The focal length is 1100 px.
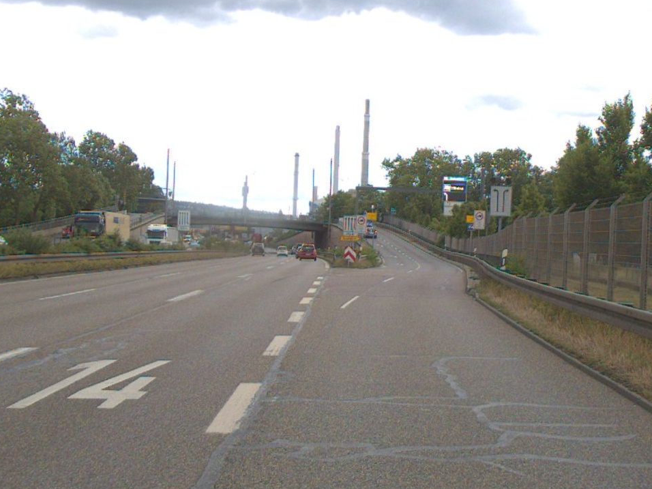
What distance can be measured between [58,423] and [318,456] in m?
2.53

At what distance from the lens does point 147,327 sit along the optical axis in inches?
764

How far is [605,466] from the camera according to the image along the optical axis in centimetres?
737

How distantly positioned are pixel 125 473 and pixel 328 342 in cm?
951

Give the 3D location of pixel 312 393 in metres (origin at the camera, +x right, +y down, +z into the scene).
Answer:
(-0.13, 1.39, 10.85)

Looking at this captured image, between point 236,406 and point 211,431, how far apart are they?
4.57ft

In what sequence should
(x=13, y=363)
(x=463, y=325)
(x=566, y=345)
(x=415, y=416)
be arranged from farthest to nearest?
(x=463, y=325) → (x=566, y=345) → (x=13, y=363) → (x=415, y=416)

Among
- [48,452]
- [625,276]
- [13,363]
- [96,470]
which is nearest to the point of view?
[96,470]

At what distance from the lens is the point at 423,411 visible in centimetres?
982

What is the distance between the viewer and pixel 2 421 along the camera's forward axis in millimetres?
9102

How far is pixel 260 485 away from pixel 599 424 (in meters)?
3.55

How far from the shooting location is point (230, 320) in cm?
2128

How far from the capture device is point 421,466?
24.1 feet

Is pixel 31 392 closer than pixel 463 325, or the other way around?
pixel 31 392

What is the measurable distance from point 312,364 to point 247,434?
5.04m

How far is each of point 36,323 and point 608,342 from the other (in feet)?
33.7

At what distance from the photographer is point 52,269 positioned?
43.3 metres

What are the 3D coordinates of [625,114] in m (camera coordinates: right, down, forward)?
(9.42, -3.89, 34.12)

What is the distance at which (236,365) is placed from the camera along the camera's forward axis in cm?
1341

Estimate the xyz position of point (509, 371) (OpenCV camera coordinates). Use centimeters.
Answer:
(215, 143, 1286)

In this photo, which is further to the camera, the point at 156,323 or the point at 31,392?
the point at 156,323

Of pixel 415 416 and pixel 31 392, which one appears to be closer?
pixel 415 416

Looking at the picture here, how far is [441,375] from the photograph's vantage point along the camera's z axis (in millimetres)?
12391
